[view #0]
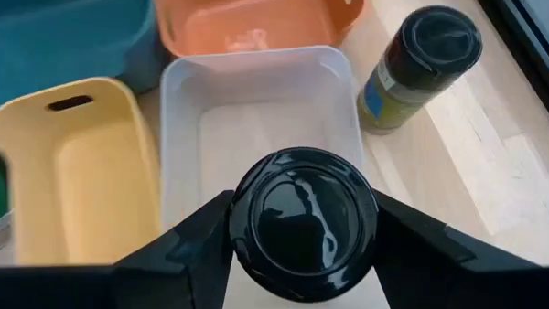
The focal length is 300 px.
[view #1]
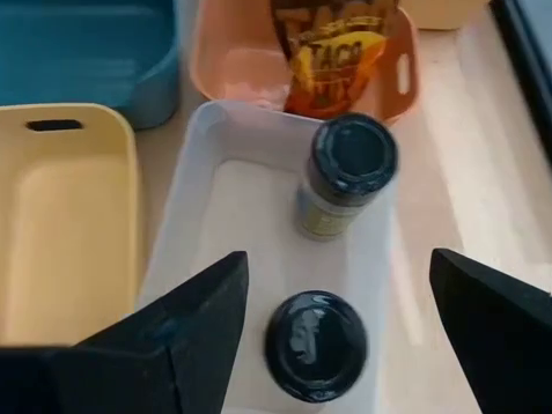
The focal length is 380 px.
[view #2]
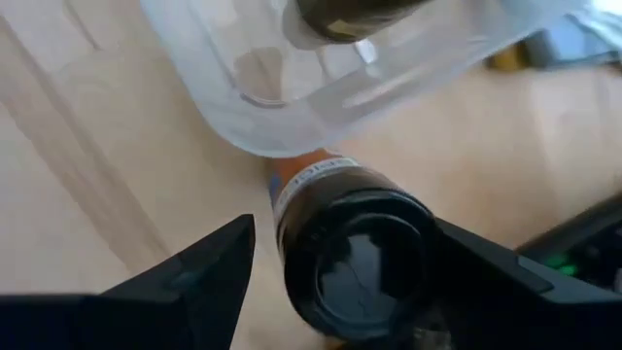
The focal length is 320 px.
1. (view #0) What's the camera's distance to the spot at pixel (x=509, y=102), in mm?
approximately 266 mm
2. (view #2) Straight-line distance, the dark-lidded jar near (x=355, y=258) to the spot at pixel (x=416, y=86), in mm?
approximately 127 mm
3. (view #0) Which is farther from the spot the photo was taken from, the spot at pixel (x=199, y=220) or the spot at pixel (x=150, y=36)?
the spot at pixel (x=150, y=36)
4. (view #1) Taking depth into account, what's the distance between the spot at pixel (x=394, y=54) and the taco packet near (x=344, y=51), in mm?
approximately 75 mm
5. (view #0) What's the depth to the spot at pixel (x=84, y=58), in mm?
approximately 272 mm
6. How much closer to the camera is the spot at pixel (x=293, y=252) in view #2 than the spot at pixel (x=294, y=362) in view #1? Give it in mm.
73 mm
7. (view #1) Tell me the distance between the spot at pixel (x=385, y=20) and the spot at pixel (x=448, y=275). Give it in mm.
approximately 181 mm
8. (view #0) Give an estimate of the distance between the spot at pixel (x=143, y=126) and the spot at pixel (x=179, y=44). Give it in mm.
approximately 90 mm
